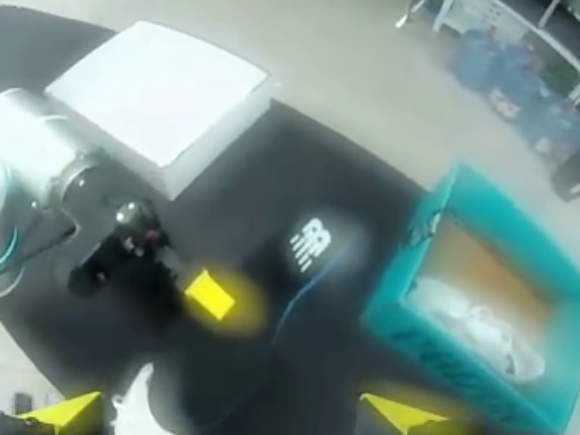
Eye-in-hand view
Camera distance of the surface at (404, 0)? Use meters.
approx. 2.516 m

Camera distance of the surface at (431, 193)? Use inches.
approx. 23.9 in

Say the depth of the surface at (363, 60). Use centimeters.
approx. 203.7 cm

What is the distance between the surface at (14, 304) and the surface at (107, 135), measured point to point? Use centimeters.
approx. 35.9 cm

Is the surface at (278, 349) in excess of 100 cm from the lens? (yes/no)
no

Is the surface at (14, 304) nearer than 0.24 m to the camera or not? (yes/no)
no

